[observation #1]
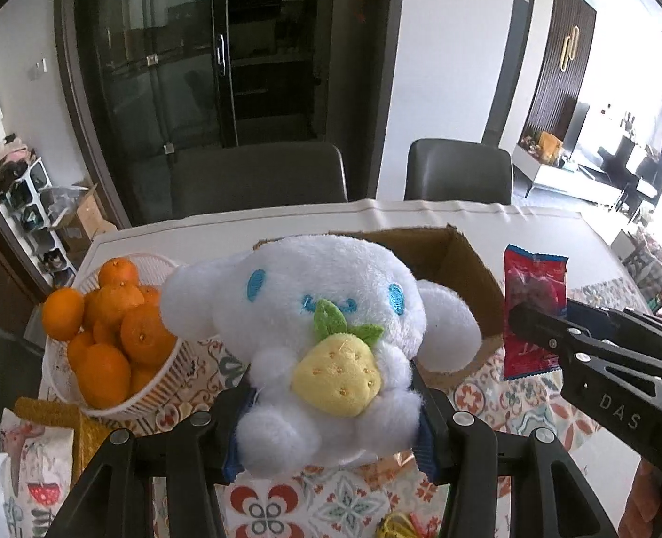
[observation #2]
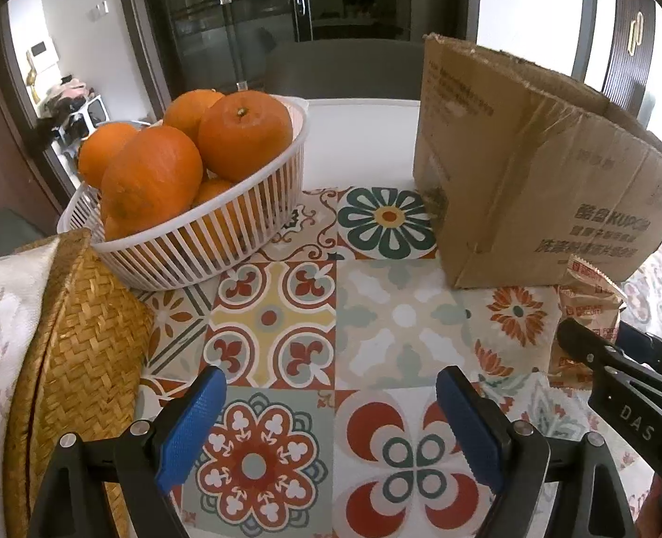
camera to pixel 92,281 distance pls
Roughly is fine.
about 13 centimetres
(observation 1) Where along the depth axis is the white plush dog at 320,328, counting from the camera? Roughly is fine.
about 9 centimetres
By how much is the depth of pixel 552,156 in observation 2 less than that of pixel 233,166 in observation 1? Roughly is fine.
43 centimetres
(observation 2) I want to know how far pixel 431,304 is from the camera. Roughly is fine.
about 19 centimetres
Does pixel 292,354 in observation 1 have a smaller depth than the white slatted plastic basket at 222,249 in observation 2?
yes
